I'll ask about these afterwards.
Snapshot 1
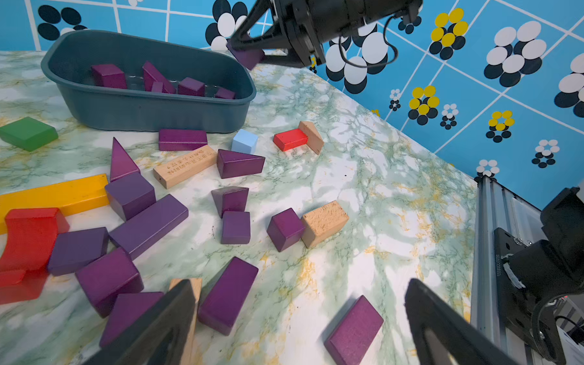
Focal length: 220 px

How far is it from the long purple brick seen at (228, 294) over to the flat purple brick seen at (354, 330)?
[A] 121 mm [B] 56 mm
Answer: [A] 121 mm
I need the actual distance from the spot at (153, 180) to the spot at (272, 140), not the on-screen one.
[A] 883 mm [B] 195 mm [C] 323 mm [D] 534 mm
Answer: [B] 195 mm
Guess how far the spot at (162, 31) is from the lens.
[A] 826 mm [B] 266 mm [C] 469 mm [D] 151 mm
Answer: [C] 469 mm
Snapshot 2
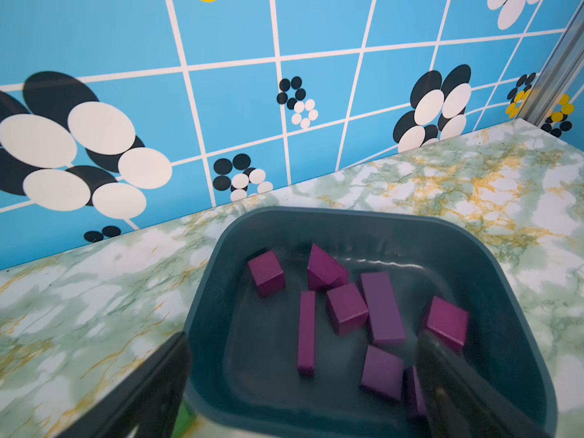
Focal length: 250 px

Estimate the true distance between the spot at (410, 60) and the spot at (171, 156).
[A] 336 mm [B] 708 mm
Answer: [A] 336 mm
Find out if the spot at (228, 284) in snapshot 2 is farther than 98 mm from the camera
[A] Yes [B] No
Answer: [A] Yes
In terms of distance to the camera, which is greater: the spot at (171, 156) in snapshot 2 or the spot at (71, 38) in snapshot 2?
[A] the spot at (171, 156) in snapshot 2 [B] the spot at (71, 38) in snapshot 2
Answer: [A] the spot at (171, 156) in snapshot 2
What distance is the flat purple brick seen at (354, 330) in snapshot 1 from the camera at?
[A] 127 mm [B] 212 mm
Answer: [B] 212 mm
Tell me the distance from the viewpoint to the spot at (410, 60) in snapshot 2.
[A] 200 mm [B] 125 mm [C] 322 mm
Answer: [C] 322 mm
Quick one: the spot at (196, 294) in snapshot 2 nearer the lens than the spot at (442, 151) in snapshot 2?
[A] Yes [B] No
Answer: [A] Yes
